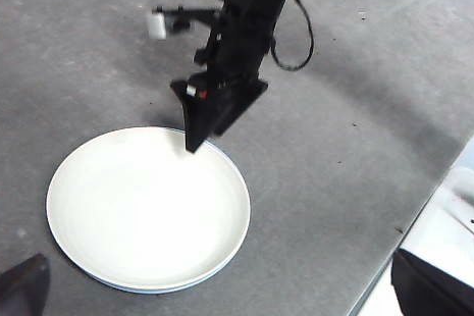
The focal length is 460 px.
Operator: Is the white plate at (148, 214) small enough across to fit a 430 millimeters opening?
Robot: Yes.
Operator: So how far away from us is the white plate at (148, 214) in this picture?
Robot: The camera is 19.3 inches from the white plate at (148, 214).
